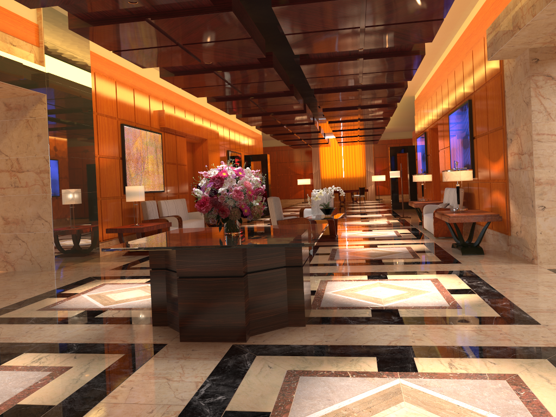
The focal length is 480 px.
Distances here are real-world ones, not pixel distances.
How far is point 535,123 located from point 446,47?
18.7 feet

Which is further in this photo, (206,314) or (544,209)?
(544,209)

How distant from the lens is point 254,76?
9.25m

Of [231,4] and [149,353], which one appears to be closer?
[149,353]

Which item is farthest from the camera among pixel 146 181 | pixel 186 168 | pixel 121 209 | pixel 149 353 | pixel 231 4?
pixel 186 168

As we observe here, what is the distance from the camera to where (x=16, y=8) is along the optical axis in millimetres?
7036

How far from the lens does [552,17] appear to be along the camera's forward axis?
4.91m

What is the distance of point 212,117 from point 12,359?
13493mm

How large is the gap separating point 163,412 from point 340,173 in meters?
28.8

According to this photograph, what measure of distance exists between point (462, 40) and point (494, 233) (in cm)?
398

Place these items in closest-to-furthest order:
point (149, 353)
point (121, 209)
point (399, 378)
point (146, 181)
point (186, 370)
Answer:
point (399, 378) → point (186, 370) → point (149, 353) → point (121, 209) → point (146, 181)

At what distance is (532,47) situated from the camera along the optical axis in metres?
6.02

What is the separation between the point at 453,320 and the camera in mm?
3882

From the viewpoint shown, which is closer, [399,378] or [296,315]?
[399,378]

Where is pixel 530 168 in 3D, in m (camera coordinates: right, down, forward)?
(3.24, -0.26, 6.17)

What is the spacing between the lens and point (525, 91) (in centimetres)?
624

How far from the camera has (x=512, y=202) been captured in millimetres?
6969

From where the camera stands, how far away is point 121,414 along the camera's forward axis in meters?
2.50

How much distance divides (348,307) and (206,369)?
1776 mm

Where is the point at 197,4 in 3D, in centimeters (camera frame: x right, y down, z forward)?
(-96, -222, 577)

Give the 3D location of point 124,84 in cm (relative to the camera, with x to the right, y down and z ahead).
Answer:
(-326, -223, 1022)

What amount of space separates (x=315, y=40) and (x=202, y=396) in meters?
5.66

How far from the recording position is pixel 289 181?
31.4m
